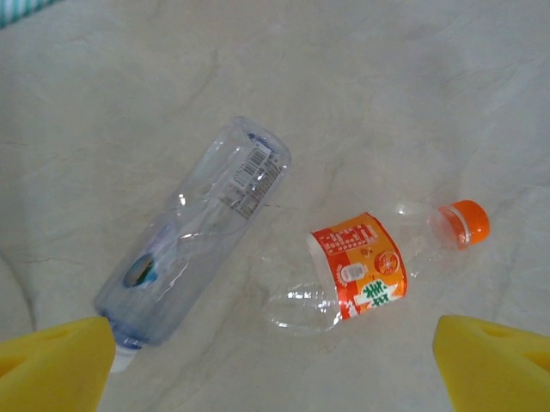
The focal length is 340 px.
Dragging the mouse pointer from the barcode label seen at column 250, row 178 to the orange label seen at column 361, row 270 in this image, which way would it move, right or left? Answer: right
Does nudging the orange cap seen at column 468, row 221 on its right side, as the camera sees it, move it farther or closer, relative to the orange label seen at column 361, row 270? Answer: closer
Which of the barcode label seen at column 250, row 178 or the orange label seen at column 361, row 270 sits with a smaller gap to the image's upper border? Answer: the barcode label
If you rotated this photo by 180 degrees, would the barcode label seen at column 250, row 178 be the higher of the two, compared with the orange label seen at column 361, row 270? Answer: no
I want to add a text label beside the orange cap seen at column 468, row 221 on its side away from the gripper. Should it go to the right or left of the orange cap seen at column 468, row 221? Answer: right
